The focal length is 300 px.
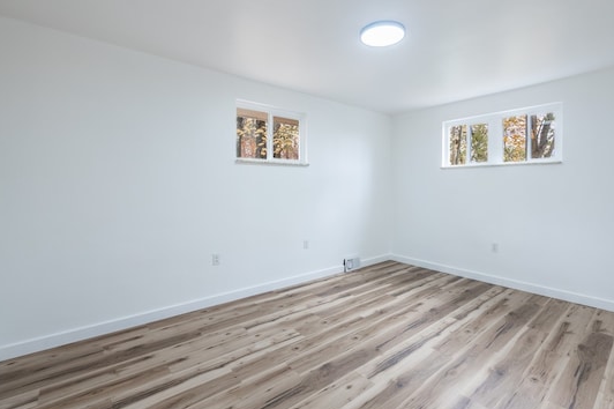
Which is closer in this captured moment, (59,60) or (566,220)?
(59,60)

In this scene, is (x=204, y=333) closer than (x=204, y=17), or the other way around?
(x=204, y=17)

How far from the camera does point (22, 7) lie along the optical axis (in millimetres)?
2082

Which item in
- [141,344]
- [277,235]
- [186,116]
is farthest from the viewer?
[277,235]

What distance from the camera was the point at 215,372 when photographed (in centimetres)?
210

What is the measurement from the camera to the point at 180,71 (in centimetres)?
291

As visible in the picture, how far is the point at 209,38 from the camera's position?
2.42m

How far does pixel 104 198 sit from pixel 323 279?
2.61 metres

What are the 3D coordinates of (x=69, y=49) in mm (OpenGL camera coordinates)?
(-1852, 1228, -2433)

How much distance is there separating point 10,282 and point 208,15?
237 centimetres

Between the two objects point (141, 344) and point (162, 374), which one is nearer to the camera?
point (162, 374)

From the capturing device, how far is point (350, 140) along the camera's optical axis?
4.35 m

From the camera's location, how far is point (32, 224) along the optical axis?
238cm

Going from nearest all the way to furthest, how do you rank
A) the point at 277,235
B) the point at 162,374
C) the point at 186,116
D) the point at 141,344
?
the point at 162,374 < the point at 141,344 < the point at 186,116 < the point at 277,235

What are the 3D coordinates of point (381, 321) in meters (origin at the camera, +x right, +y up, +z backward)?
(0.70, -1.08, -2.77)

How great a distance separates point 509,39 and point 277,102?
239 cm

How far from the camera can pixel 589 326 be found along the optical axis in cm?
253

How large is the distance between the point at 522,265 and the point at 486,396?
2.30 metres

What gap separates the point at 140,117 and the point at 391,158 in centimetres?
364

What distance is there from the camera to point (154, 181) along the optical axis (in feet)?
9.31

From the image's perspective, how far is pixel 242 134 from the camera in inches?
136

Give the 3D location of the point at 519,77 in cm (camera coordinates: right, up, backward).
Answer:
(232, 138, -300)

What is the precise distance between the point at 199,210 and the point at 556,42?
11.5 feet
